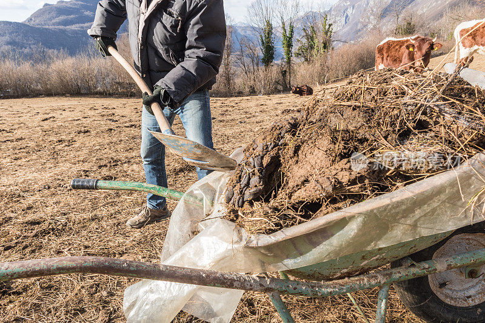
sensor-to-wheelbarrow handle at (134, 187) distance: 6 feet.
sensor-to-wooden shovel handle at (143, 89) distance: 6 feet.
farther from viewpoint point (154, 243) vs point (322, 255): Point (154, 243).
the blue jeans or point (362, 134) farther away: The blue jeans.
